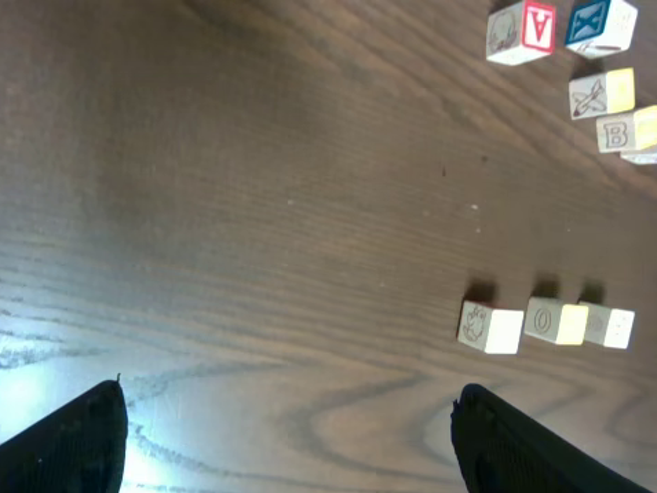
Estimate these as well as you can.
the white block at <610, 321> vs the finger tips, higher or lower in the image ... higher
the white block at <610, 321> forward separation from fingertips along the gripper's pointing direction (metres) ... 0.222
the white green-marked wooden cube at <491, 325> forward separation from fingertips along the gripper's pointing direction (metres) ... 0.179
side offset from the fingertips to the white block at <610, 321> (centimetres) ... right 25.6
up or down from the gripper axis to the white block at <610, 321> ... down
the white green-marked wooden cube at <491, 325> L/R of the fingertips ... right
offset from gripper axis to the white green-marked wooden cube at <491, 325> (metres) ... right 0.136, then down 0.108
